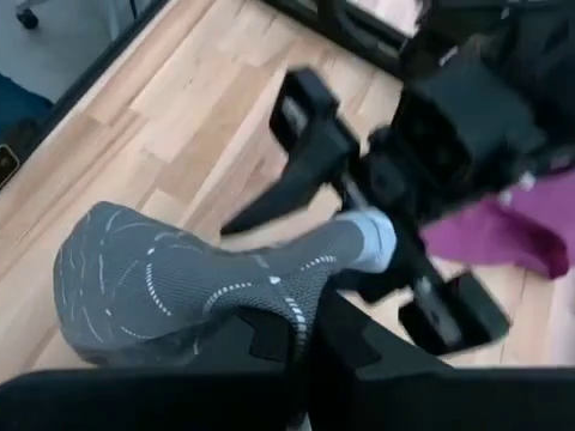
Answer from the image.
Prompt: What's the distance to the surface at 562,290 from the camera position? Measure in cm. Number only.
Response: 56.0

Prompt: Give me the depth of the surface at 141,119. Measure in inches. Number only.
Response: 18.1

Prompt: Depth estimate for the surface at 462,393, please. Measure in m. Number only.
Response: 0.036

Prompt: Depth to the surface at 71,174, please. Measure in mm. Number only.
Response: 413

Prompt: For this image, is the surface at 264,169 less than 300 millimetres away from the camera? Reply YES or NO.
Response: NO

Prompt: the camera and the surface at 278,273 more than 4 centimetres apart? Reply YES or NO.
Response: YES

